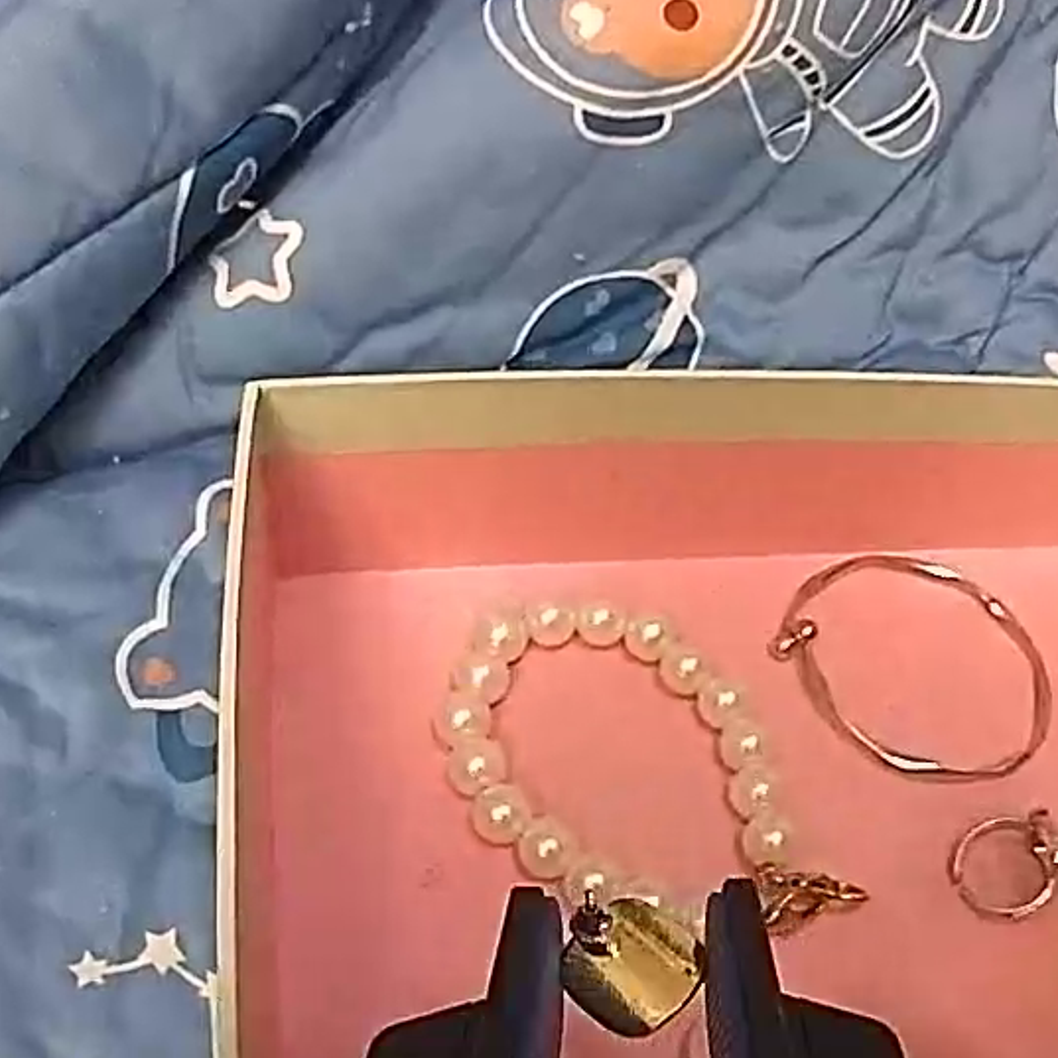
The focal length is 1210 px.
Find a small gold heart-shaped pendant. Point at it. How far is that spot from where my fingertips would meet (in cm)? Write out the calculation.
Where the fingertips would meet: at (637, 922), depth ≈ 13.1 cm
Small gold heart-shaped pendant: at (639, 962), depth ≈ 11.9 cm
Forward = object depth - fingertip depth = 11.9 - 13.1 = -1.2 cm
Right of the fingertips ≈ 0.0 cm
Down from the fingertips ≈ 0.1 cm
Straight-line distance = √(forward² + right² + down²) = √((-1.2)² + 0.0² + 0.1²) = 1.2 cm
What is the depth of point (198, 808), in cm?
18.6
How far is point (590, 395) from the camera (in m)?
0.20
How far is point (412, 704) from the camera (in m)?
0.21
